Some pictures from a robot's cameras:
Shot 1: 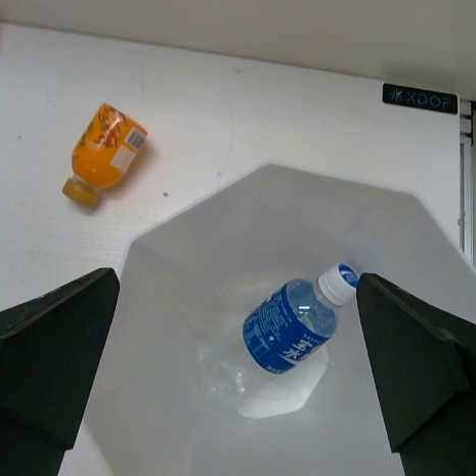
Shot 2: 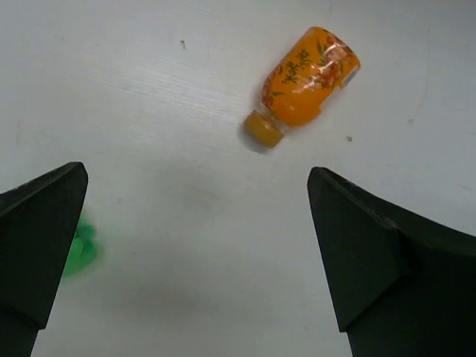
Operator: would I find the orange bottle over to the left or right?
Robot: right
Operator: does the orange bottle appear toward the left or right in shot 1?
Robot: left
